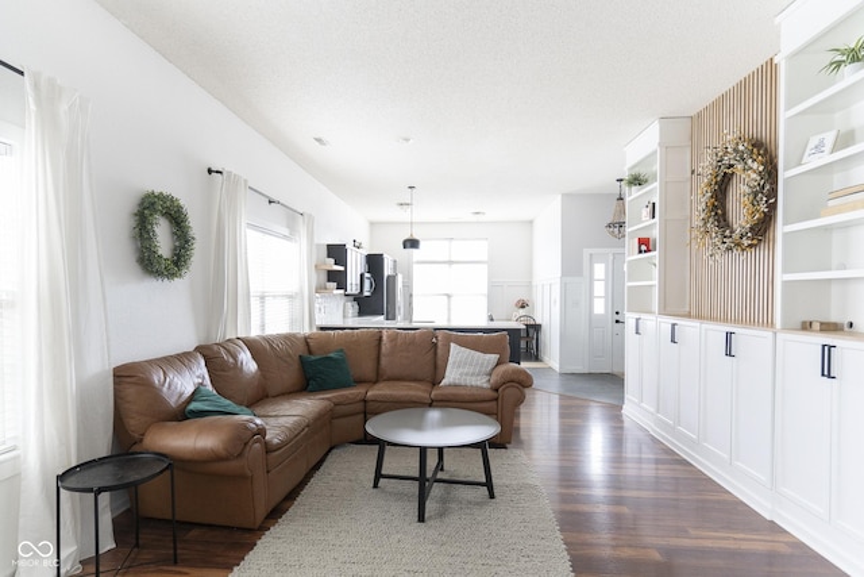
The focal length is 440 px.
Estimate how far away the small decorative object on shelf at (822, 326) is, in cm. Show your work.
Endpoints: (800, 325), (844, 327)
True span ≈ 25.5 cm
Span in the image = √((844 − 800)² + (327 − 325)²) = 44 px
Distance = focal length × true span / span in the image = 440 × 25.5 / 44 = 255.0 cm
